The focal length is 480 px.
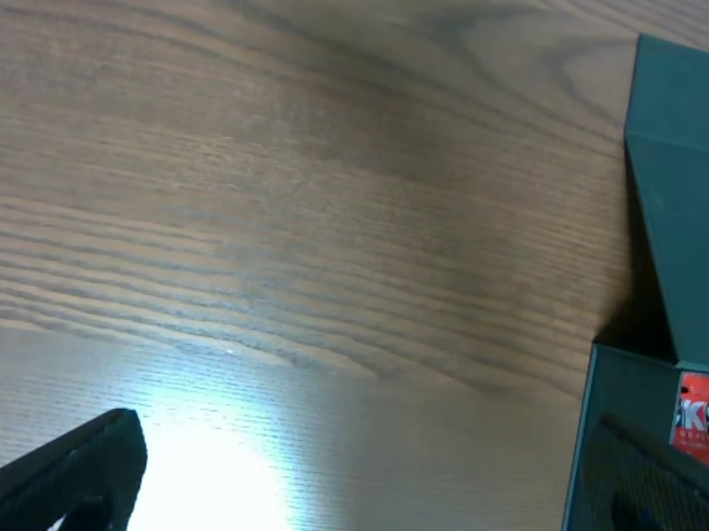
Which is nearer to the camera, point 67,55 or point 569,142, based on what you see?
point 67,55

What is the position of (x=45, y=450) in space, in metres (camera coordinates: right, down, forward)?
(-0.048, 0.029, 0.074)

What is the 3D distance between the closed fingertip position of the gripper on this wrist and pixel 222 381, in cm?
25.0

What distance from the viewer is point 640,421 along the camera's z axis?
1.026 ft

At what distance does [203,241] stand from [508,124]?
0.233 m

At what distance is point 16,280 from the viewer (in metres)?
0.303

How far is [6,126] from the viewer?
0.299 meters

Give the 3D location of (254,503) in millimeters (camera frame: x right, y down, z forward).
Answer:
(-69, 165, 330)

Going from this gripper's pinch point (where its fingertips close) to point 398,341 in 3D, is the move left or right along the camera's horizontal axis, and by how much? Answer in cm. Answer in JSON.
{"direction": "right", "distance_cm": 3.1}

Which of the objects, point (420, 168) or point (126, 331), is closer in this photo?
point (126, 331)

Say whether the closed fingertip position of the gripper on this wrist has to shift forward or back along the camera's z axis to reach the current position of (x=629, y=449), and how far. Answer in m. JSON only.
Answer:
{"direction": "back", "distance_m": 0.018}

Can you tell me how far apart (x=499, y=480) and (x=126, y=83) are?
383 mm

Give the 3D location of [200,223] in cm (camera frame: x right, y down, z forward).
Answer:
(-10.2, -2.8, 31.9)

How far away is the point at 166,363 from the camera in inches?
12.53

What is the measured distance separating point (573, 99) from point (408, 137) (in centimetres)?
13.4

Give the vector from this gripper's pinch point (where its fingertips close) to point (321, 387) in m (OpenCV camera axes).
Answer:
(-0.023, 0.051, 0.240)

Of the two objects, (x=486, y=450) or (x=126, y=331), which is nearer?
(x=126, y=331)

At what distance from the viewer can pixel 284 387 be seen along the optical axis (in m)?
0.331

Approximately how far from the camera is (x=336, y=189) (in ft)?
1.091

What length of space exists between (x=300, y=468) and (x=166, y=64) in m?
0.287

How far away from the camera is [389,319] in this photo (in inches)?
13.43

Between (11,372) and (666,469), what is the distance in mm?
355

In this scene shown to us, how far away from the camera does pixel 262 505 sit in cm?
33.1

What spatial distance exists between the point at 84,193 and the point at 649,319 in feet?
1.379

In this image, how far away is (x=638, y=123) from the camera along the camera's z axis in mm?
368
